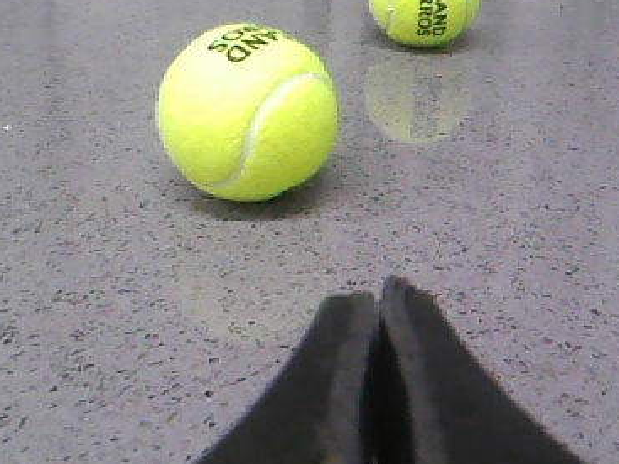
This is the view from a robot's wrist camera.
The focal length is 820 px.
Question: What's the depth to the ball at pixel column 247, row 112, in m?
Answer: 0.290

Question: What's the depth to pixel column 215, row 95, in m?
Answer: 0.291

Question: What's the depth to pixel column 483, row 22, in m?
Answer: 0.561

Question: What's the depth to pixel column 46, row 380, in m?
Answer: 0.244

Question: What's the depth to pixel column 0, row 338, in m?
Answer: 0.260

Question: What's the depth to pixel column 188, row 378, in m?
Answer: 0.243

